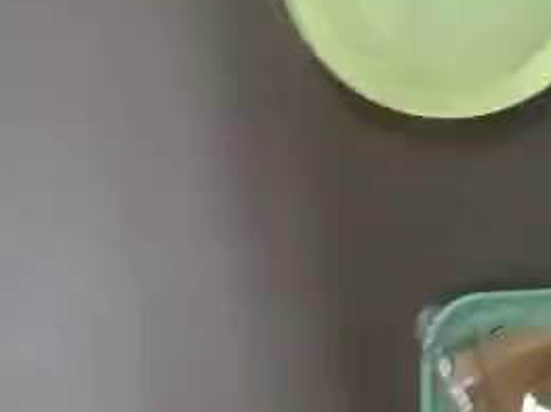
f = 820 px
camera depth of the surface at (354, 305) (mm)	470
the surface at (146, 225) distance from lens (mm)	452
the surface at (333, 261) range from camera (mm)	466
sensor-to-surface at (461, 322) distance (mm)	475
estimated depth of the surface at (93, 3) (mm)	437
